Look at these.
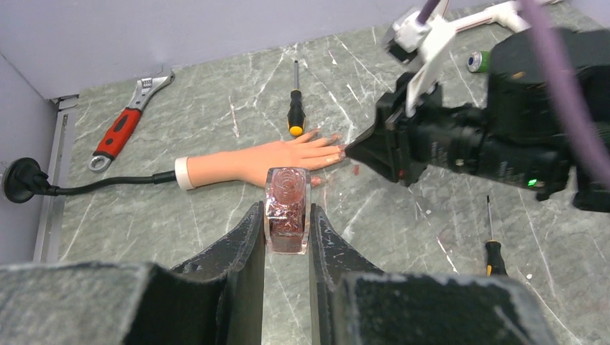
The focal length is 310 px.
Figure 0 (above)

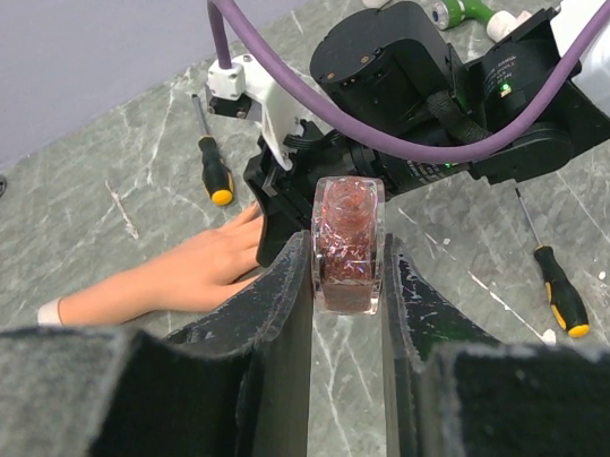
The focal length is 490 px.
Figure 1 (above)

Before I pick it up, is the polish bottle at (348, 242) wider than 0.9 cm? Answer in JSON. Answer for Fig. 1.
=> {"estimate": true}
